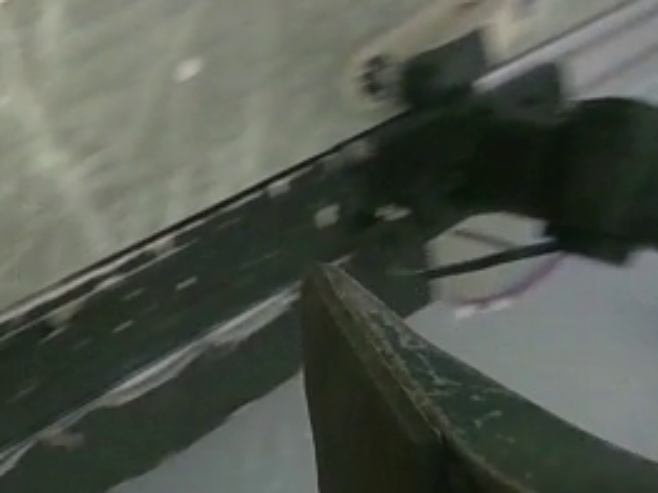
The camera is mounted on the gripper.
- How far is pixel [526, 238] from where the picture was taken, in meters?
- 0.693 meters.
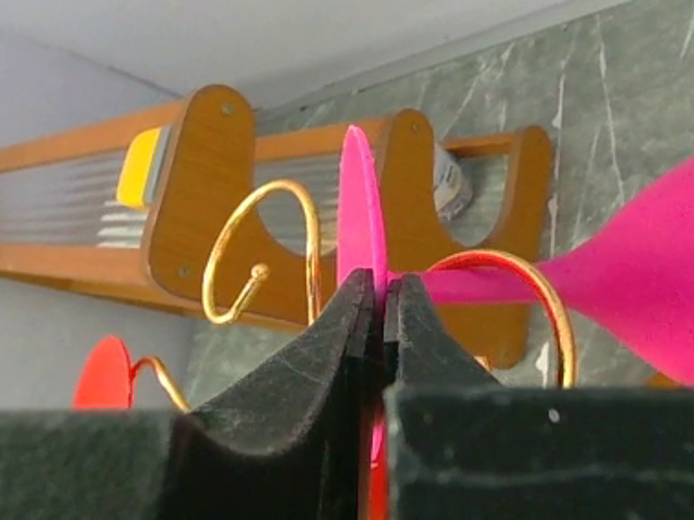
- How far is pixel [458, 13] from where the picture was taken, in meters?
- 0.658 meters.
